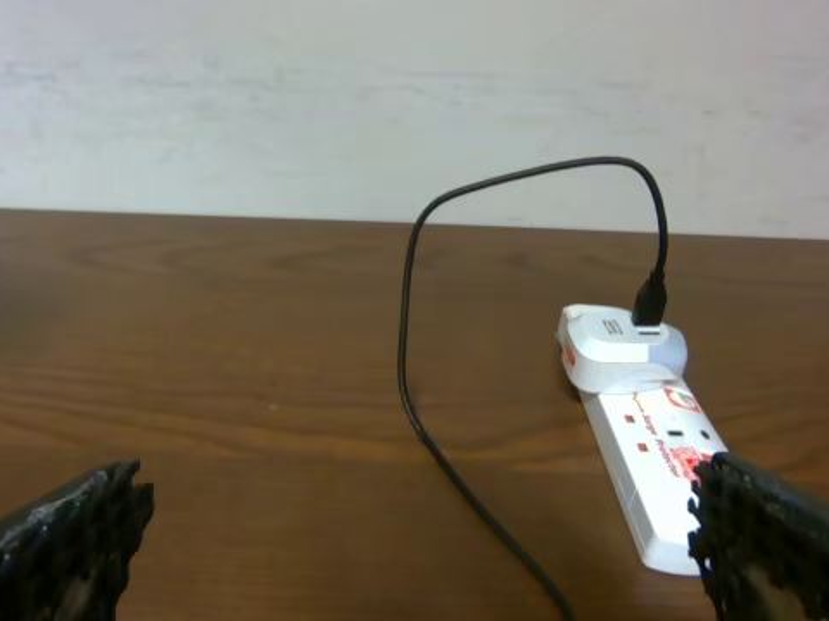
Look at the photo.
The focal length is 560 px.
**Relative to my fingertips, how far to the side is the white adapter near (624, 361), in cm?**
right by 12.6

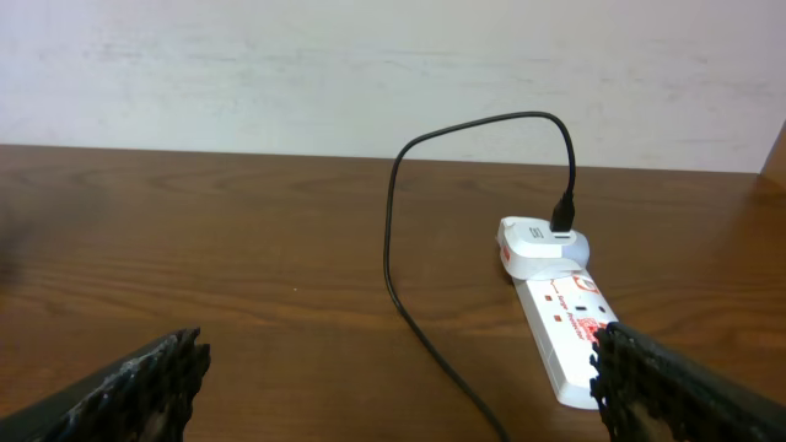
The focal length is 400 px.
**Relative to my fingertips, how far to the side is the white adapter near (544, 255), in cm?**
right by 12.6

